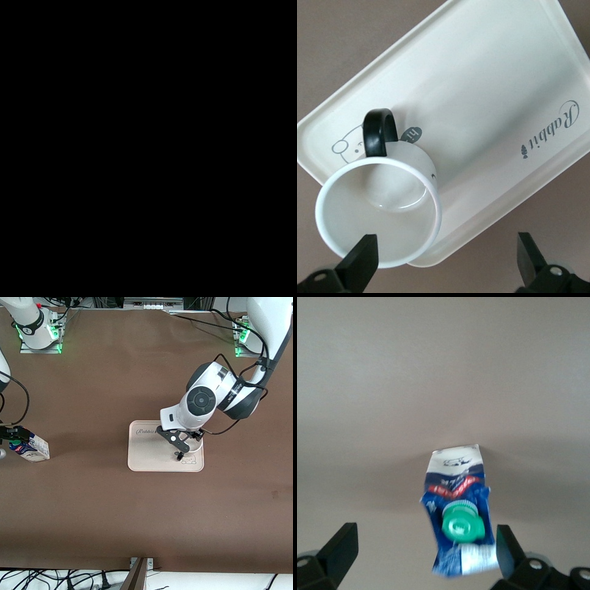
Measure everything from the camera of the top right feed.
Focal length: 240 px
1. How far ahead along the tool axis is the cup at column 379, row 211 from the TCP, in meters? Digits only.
0.097
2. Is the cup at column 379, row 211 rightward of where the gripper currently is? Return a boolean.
False
